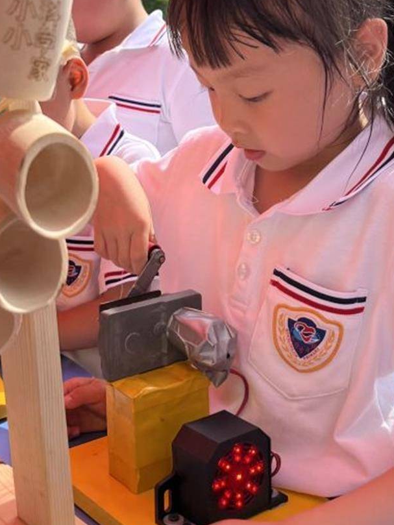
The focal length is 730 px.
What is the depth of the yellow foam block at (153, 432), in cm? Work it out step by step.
Edges: (152, 371), (152, 490)
True size ≈ 12.4 cm
Size in the image = 490 − 371 = 119 px
Distance from the camera = focal length × true size / size in the image = 730 × 12.4 / 119 = 76.1 cm
